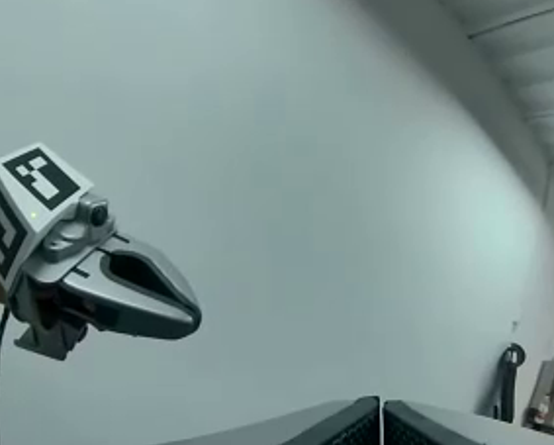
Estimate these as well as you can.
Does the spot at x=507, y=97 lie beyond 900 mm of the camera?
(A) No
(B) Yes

(B)

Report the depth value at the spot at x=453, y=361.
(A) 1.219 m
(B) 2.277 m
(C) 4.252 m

(A)

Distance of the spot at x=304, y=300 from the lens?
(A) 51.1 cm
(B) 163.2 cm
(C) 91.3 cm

(C)

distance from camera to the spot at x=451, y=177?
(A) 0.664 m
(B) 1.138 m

(B)

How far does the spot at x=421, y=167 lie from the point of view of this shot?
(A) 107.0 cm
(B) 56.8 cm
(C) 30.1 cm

(A)

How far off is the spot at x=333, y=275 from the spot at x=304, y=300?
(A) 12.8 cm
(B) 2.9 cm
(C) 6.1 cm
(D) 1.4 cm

(A)

